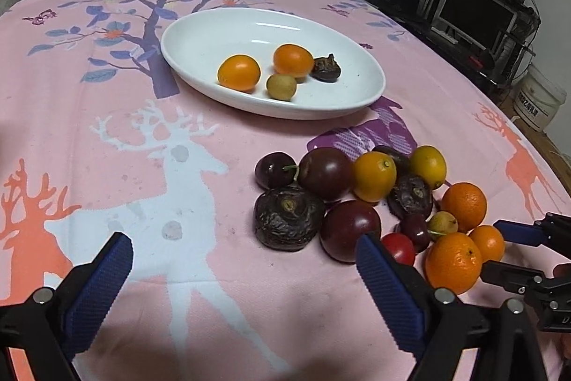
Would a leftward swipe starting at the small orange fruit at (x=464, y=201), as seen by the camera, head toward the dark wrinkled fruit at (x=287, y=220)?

yes

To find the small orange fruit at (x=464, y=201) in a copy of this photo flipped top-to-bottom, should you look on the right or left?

right

